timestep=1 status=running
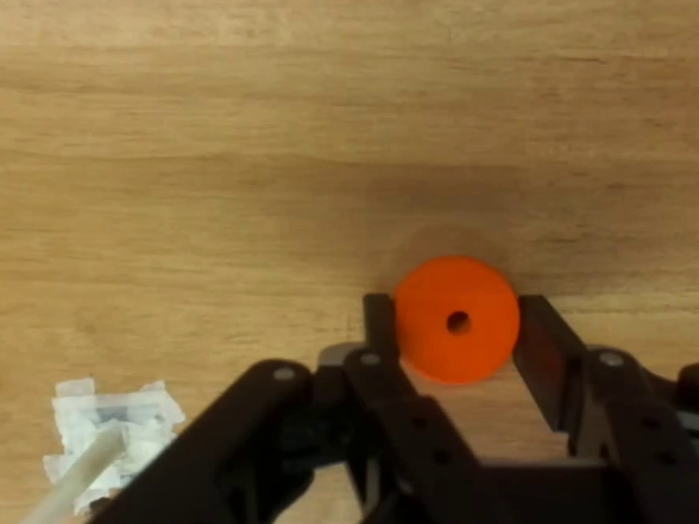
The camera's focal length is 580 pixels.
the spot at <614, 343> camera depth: 17.3 centimeters
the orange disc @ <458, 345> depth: 16.0 centimeters
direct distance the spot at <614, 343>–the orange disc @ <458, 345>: 5.1 centimeters
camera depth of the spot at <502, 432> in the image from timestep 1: 17.8 centimeters
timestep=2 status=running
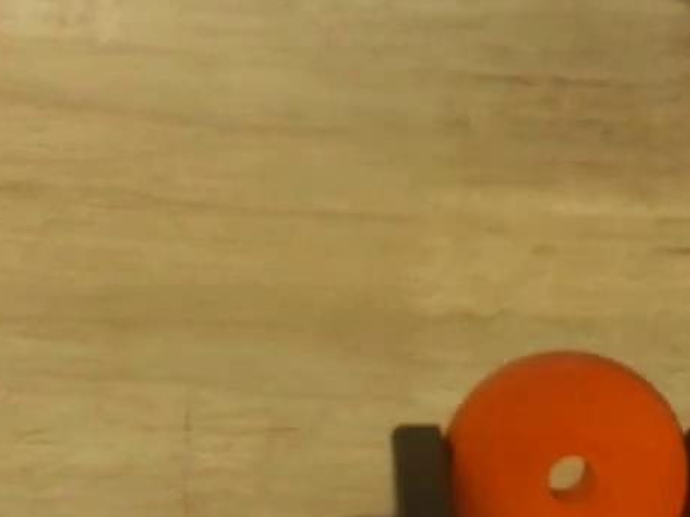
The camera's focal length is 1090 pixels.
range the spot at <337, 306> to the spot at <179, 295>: 3.5 centimeters
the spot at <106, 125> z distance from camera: 23.9 centimeters
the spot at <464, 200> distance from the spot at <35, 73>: 9.5 centimeters
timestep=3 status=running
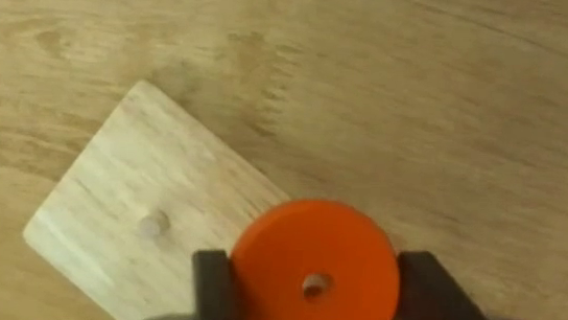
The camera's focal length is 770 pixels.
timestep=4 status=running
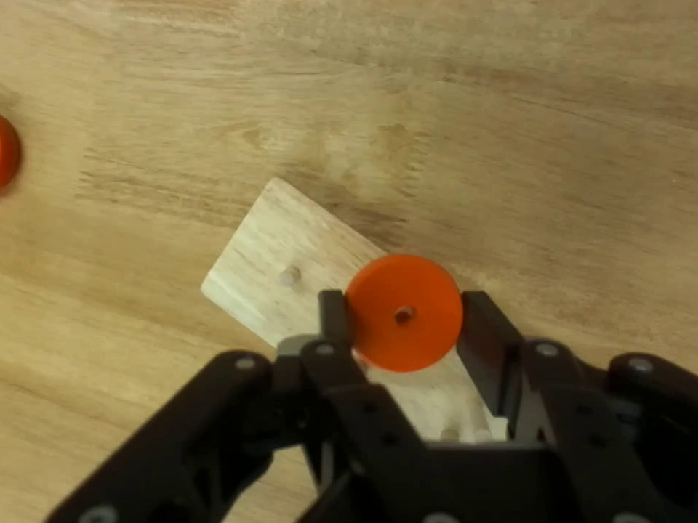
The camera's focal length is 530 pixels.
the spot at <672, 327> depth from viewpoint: 19.7 centimeters
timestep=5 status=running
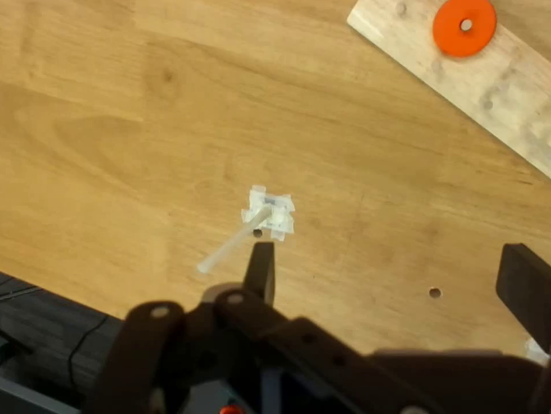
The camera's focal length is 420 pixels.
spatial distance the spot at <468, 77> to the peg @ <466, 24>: 3.4 centimeters
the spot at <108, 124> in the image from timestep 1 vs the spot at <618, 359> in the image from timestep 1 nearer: the spot at <618, 359> in the image from timestep 1
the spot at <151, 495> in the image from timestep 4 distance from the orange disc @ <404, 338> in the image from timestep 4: 9.9 centimeters
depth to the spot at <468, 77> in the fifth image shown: 27.2 centimeters
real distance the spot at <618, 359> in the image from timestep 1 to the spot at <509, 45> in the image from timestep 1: 9.1 centimeters
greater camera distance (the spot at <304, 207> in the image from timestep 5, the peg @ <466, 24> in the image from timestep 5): the spot at <304, 207> in the image from timestep 5
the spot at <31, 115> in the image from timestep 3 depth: 20.8 centimeters
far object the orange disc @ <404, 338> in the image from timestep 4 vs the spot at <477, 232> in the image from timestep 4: the spot at <477, 232> in the image from timestep 4
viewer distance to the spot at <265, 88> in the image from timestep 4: 20.6 centimeters
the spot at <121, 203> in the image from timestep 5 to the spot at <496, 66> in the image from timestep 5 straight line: 34.0 centimeters
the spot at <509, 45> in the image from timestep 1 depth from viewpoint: 16.2 centimeters
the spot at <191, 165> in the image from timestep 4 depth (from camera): 21.1 centimeters
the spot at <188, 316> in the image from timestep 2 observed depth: 24.2 centimeters
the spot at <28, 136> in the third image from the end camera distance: 20.8 centimeters
